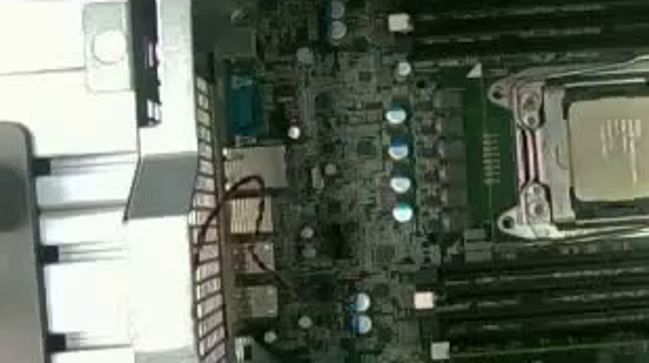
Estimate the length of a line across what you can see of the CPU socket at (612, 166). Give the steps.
Real size ≈ 7.2 cm
Endpoints: (606, 66), (617, 233)
Apparent size = √((617 − 606)² + (233 − 66)²) = 167 px
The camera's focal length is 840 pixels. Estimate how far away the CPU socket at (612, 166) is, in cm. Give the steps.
Distance from the camera = focal length × real size ÷ apparent size = 840 × 7.2 ÷ 167 = 36.2 cm
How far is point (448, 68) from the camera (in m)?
0.359
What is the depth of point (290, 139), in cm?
35.6
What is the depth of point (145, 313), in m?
0.204
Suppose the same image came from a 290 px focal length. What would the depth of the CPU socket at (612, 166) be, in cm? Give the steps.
Distance from the camera = focal length × real size ÷ apparent size = 290 × 7.2 ÷ 167 = 12.5 cm
